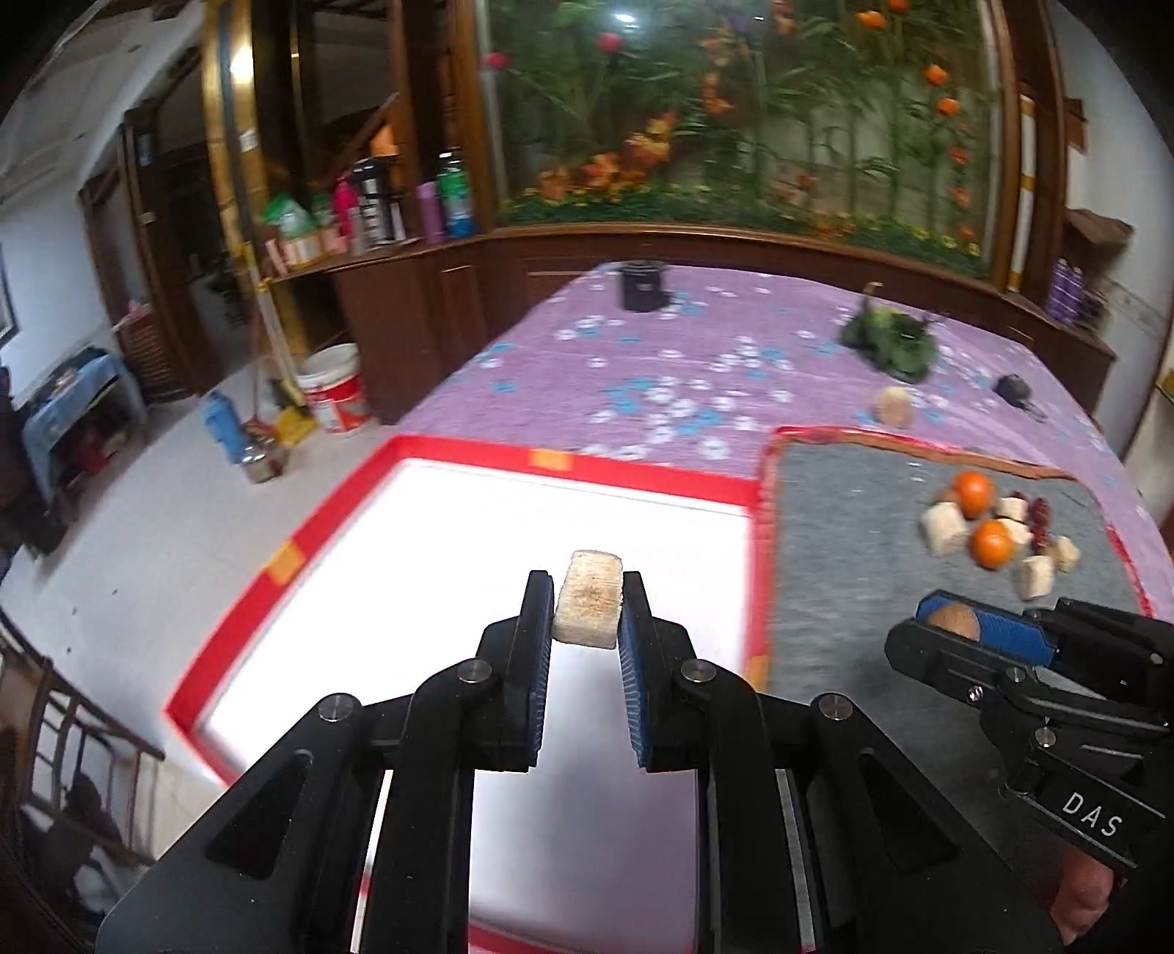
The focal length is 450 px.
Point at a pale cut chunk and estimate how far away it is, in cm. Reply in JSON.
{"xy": [589, 608], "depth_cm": 10.5}
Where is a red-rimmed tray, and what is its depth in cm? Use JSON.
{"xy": [469, 460], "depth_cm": 32.3}
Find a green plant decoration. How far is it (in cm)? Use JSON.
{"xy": [888, 340], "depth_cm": 41.0}
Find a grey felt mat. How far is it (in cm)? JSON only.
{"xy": [828, 572], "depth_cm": 23.2}
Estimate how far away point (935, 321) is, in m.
0.55
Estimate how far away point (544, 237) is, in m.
1.34
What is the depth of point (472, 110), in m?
1.10
